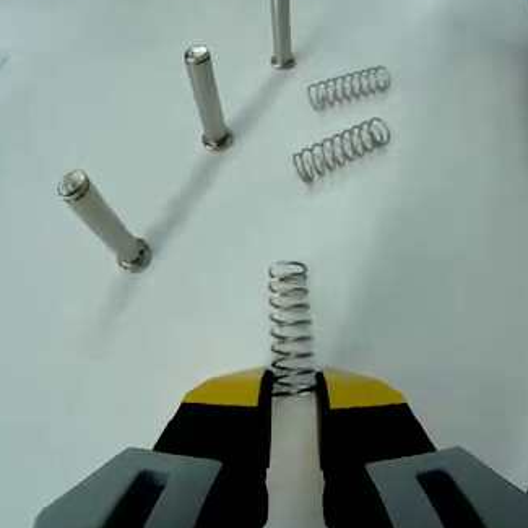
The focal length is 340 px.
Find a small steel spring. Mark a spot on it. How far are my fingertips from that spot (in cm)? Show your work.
Where the fingertips would meet: pixel (295, 383), depth ≈ 11.6 cm
Small steel spring: pixel (288, 275), depth ≈ 14.3 cm
Ahead = object depth - fingertip depth = 14.3 - 11.6 = 2.7 cm
Right of the fingertips ≈ -0.2 cm
Down from the fingertips ≈ -3.7 cm
Distance = √(ahead² + right² + down²) = √(2.7² + (-0.2)² + (-3.7)²) = 4.6 cm
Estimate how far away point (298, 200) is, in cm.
16.2
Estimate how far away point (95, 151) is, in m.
0.184
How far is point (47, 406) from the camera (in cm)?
11.1
